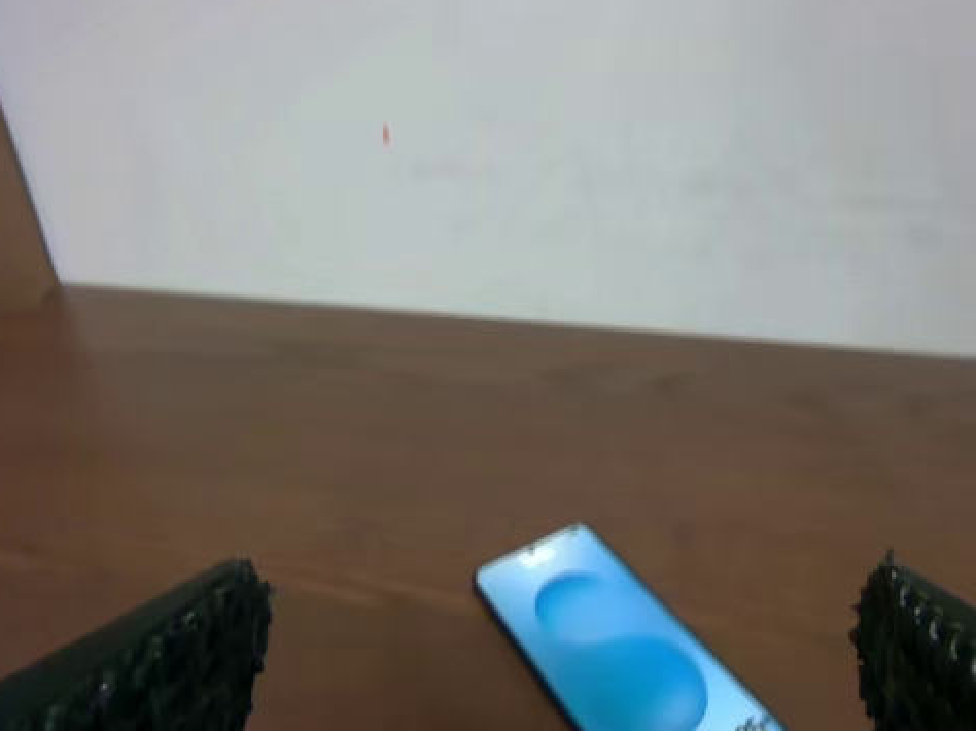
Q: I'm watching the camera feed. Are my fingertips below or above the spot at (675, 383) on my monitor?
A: below
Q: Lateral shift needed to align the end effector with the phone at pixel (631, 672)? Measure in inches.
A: 1.1 in right
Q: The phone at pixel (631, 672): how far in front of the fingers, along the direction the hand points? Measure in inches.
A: 5.5 in
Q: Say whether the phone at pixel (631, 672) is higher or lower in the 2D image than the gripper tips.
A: lower
